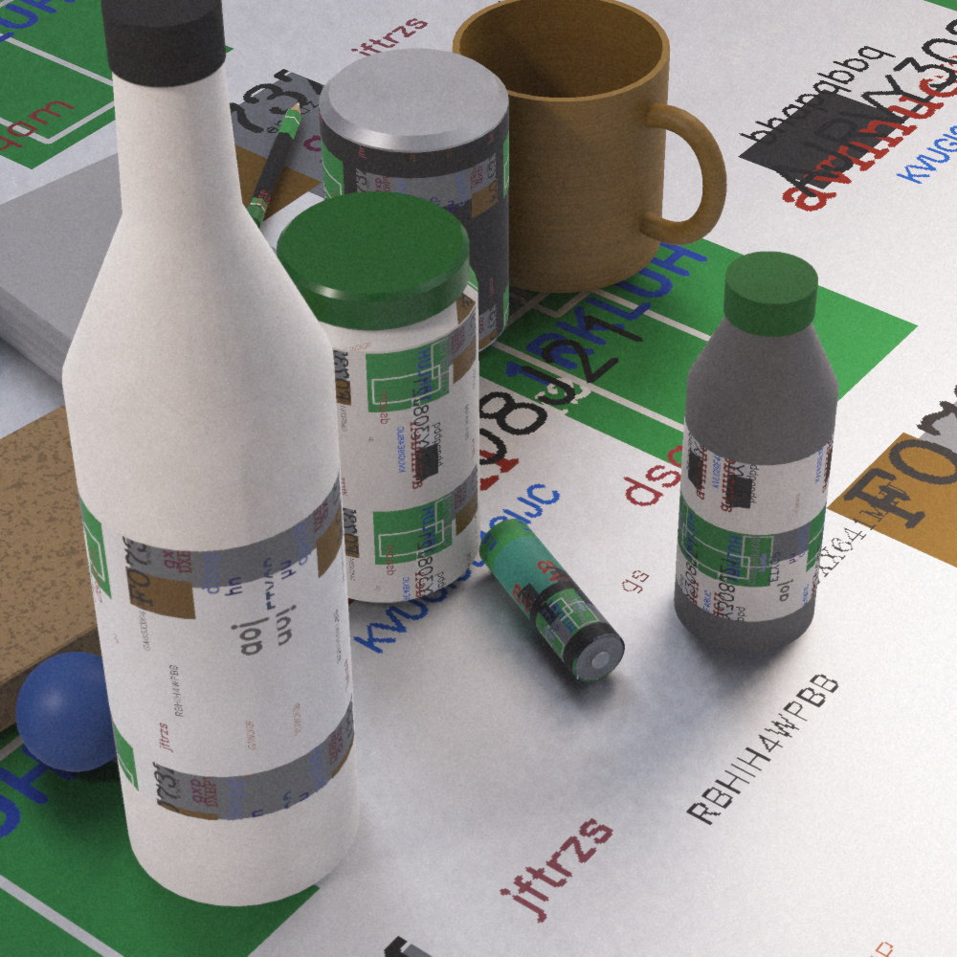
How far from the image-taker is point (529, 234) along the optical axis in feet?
3.314

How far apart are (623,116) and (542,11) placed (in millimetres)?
85

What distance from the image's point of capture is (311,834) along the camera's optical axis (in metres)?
0.761

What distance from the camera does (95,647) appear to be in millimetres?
843

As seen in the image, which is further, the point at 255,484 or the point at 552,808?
the point at 552,808

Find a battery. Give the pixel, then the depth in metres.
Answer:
[551,600], 0.849 metres

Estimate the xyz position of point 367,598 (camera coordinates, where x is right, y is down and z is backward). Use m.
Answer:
(-0.040, 0.043, -0.869)

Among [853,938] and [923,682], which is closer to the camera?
[853,938]

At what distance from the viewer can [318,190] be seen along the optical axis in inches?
42.86

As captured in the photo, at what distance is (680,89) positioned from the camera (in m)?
1.155

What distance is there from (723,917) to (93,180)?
0.457m

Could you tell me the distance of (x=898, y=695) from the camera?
0.840 m

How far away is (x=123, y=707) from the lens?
0.732m

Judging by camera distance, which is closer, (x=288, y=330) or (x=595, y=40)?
(x=288, y=330)

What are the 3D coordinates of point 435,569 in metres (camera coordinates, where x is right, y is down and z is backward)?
(-0.015, 0.033, -0.867)

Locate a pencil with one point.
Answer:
[274, 165]

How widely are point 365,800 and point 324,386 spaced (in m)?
0.188

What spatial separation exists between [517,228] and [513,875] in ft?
1.076

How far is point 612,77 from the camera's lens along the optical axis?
1051mm
